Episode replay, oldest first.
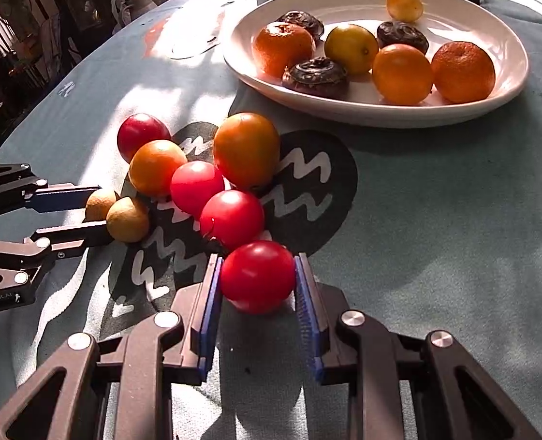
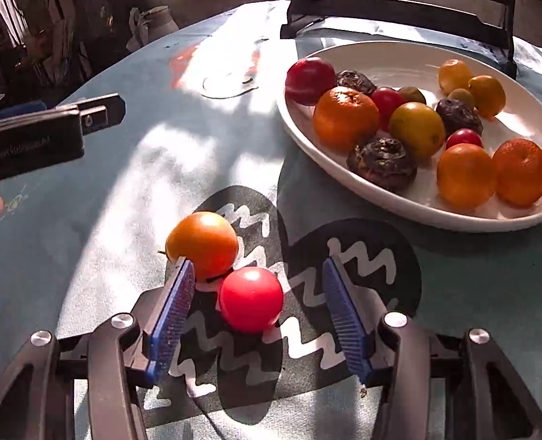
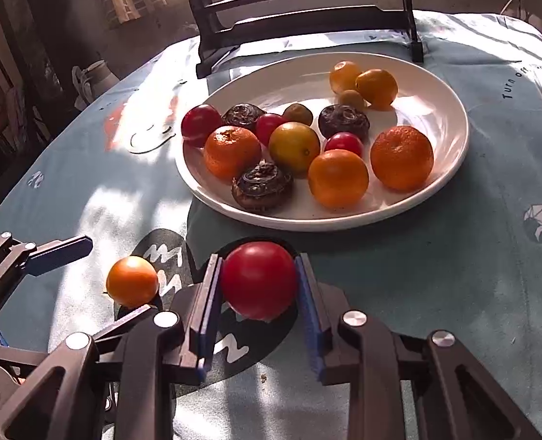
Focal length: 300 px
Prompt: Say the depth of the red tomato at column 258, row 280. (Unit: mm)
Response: About 104 mm

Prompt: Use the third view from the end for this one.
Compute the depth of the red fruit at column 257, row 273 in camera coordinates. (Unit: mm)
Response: About 108 mm

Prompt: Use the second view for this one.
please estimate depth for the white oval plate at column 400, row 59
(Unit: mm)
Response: About 266 mm

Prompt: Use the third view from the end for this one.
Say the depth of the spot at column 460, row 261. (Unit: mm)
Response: About 115 mm

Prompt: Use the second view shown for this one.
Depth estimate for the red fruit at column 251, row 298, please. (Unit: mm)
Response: About 129 mm

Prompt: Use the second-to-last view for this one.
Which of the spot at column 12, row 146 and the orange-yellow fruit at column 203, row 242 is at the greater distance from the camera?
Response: The orange-yellow fruit at column 203, row 242

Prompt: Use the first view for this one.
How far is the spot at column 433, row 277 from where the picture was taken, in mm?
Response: About 116 mm

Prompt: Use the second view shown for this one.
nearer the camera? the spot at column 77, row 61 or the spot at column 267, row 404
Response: The spot at column 267, row 404

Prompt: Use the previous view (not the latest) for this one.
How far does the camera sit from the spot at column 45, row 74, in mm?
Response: About 1995 mm

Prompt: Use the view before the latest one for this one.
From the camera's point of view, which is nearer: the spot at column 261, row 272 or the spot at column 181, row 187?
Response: The spot at column 261, row 272

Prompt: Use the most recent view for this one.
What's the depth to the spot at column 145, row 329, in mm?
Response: About 72 mm

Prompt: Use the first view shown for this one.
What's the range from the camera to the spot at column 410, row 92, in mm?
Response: About 144 mm

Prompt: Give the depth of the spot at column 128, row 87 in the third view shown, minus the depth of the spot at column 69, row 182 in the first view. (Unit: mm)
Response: 271 mm

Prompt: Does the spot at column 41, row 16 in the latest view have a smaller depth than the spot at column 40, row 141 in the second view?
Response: No

